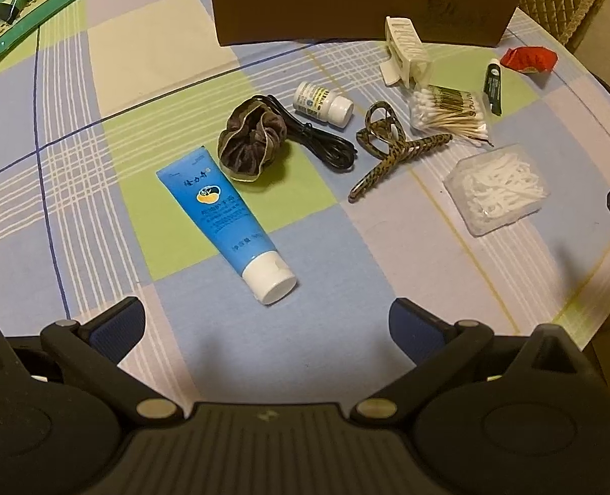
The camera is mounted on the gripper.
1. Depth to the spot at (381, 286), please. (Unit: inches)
10.0 in.
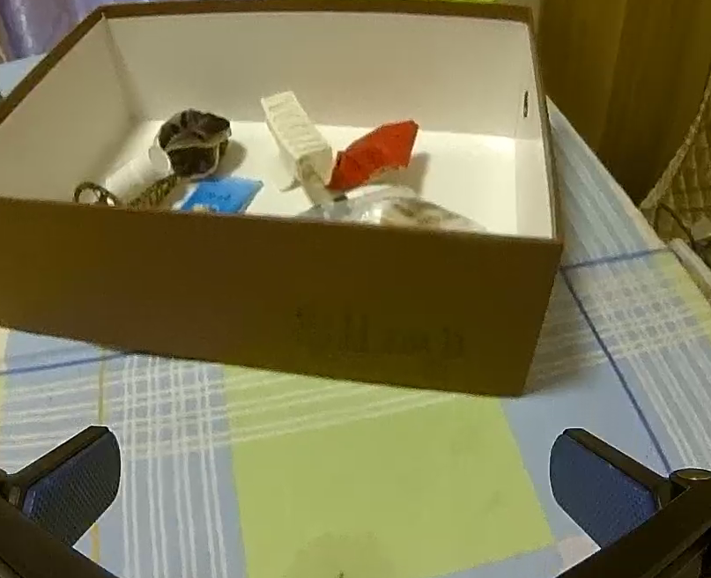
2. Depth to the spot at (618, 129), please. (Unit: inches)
36.9 in.
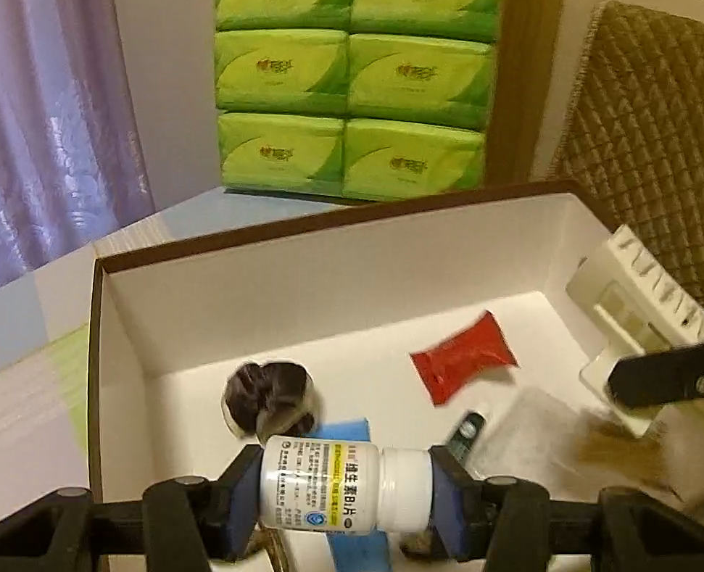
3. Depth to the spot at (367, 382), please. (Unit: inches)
14.8 in.
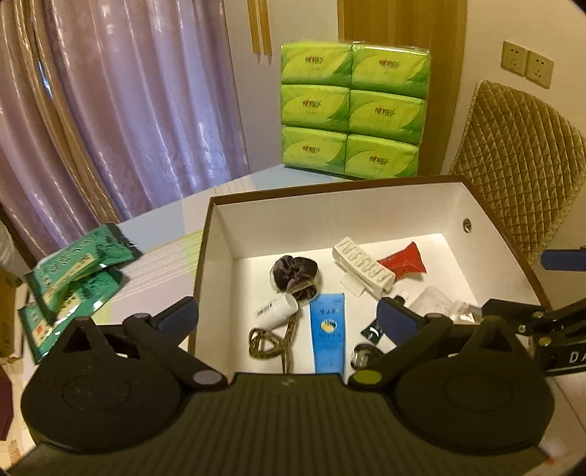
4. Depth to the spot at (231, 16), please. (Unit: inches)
31.5 in.
